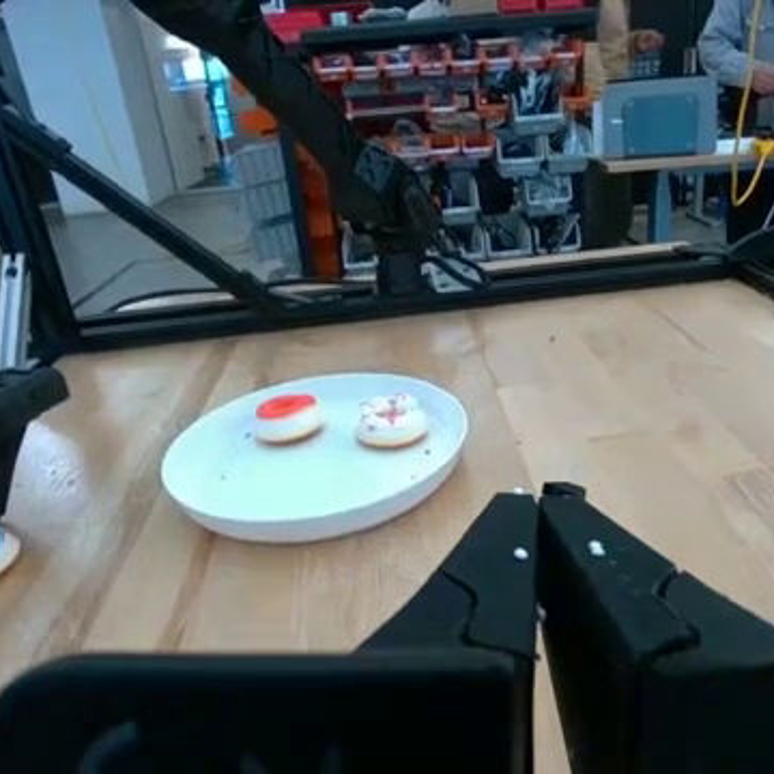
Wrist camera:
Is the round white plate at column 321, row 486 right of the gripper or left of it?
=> Should be left.
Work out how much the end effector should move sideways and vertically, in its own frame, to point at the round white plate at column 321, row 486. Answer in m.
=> Move 0.101 m to the left and 0.154 m down.
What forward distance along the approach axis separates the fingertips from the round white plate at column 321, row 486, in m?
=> About 0.288 m.
